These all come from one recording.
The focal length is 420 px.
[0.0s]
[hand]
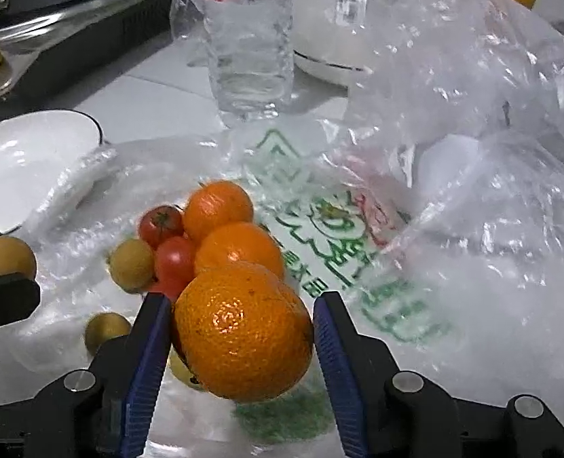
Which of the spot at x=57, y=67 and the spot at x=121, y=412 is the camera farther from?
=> The spot at x=57, y=67
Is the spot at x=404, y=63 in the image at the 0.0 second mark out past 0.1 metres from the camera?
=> Yes
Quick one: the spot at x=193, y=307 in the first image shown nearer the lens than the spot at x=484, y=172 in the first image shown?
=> Yes
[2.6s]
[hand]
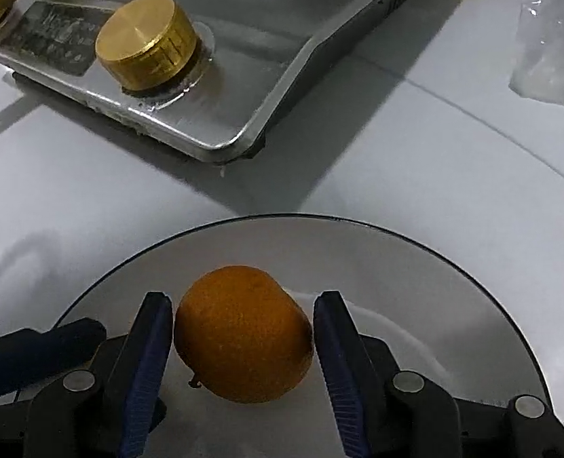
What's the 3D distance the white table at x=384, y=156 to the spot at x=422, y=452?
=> ~0.173 metres
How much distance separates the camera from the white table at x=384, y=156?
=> ~0.216 metres
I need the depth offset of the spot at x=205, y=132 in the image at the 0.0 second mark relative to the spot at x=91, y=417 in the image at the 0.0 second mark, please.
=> ~0.270 metres
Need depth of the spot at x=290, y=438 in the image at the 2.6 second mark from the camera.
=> ~0.132 metres
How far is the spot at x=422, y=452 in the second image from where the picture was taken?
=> ~0.063 metres
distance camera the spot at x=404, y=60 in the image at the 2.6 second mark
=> ~0.268 metres
